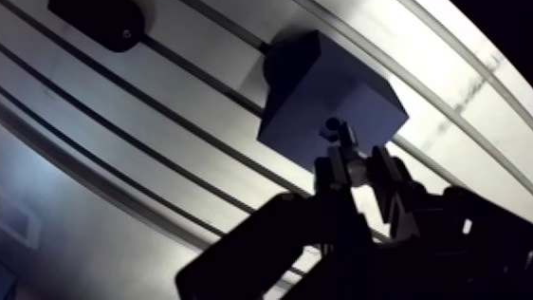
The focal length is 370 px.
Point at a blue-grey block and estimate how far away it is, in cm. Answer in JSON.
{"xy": [324, 87], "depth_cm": 22.8}
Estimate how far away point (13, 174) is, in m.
0.348
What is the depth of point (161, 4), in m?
0.274
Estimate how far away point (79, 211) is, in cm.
36.6
